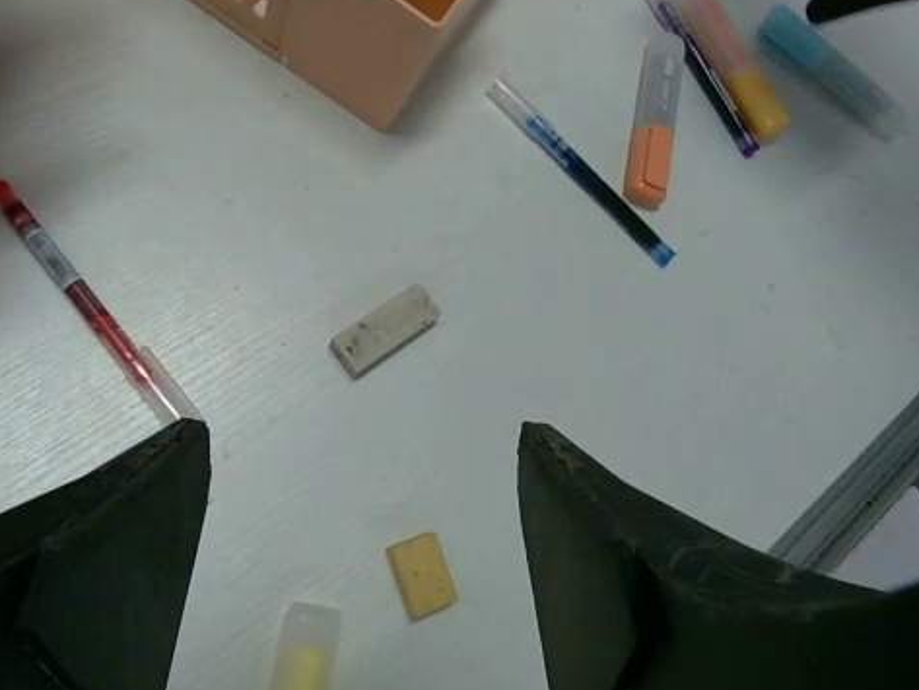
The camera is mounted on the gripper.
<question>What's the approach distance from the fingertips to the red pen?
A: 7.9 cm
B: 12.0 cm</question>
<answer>B</answer>
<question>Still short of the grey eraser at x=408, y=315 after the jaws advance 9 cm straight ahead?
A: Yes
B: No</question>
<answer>A</answer>
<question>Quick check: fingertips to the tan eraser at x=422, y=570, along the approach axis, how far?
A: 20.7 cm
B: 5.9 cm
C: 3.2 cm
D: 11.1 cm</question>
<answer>B</answer>
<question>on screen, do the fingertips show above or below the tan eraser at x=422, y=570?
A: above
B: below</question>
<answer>A</answer>
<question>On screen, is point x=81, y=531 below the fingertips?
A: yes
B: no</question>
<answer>A</answer>
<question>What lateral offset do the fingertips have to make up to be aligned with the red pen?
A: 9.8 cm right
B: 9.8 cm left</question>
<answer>B</answer>
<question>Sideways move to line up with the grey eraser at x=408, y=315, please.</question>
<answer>1.5 cm right</answer>
